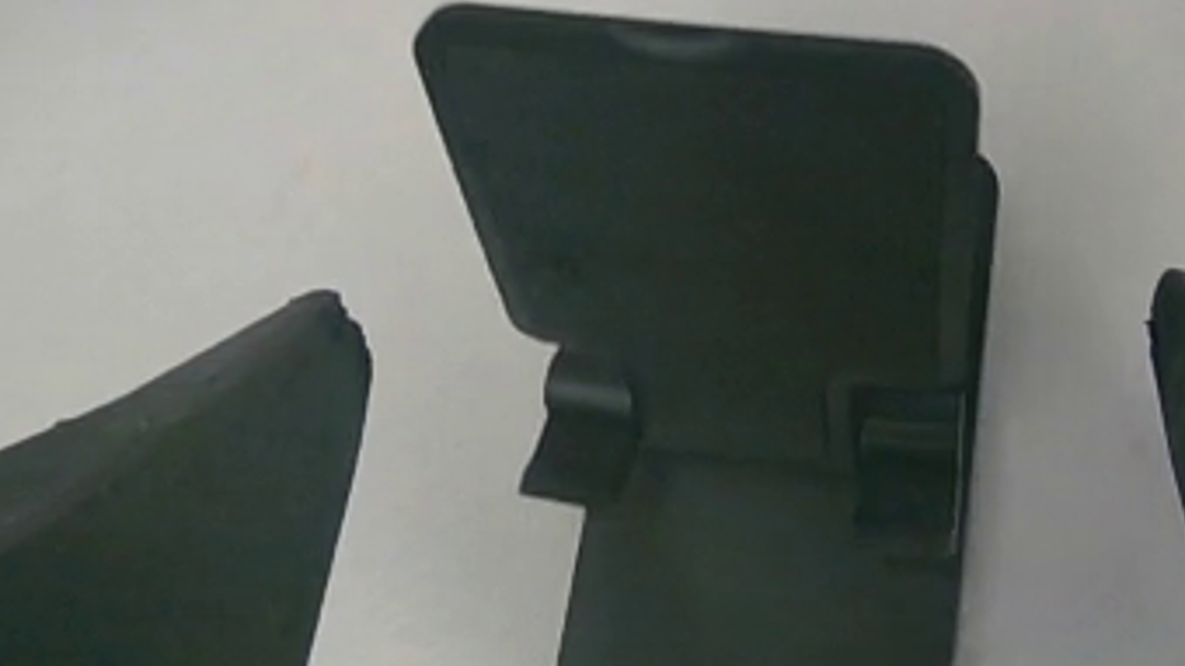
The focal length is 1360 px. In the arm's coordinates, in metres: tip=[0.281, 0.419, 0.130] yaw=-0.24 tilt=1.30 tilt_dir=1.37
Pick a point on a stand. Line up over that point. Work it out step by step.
Stand: pixel (740, 245)
Spot straight below the gripper: (837, 465)
Offset right in the picture ≈ -0.007 m
Offset up in the picture ≈ 0.019 m
Picture right, in the arm's axes = (cos(yaw), sin(yaw)) = (cos(-0.24), sin(-0.24)) = (0.971, -0.238)
Picture up, in the arm's axes = (-sin(yaw), cos(yaw)) = (0.238, 0.971)
Move = offset right × picture right + offset up × picture up = -0.007 × (0.971, -0.238) + 0.019 × (0.238, 0.971) = (-0.002, 0.020) m
Target = tip + move = (0.281, 0.419) + (-0.002, 0.020) = (0.279, 0.439) m
Distance to move = √((-0.002)² + 0.020²) = 0.02010 m
Lined up already (within 0.02 m)? 0.02010 ≥ 0.02, so no
